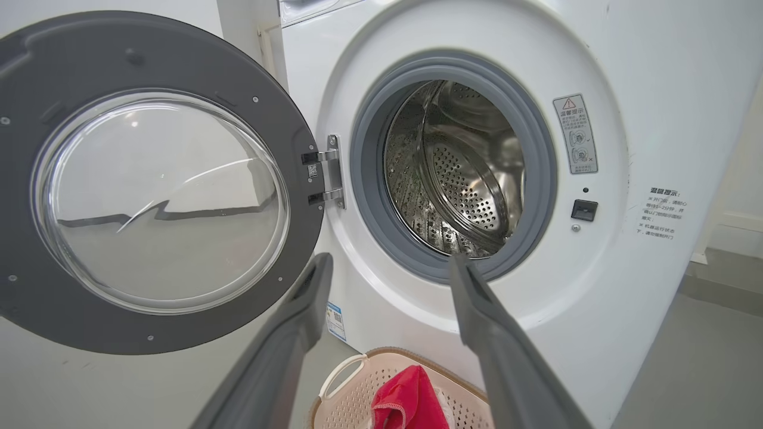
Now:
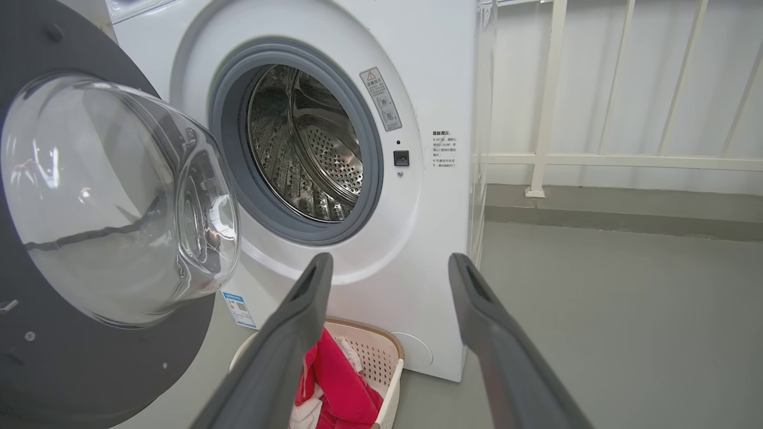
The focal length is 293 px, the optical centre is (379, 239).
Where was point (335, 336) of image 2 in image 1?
[434, 386]
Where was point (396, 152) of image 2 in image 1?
[578, 201]
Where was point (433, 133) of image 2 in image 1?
[651, 190]
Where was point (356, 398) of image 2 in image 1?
out of view
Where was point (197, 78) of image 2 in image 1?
[351, 87]
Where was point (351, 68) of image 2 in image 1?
[543, 93]
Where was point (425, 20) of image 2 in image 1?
[684, 43]
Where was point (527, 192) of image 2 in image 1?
hidden
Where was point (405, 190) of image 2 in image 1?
[578, 249]
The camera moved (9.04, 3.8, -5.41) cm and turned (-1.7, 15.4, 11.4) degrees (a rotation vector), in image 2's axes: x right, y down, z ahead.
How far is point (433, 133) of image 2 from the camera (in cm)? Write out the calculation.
Same point in image 1: (651, 190)
Lens distortion: too large to triangulate
Depth ≈ 36.7 cm
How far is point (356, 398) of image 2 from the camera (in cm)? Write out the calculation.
Same point in image 1: out of view, so can't triangulate
Depth ≈ 49.8 cm
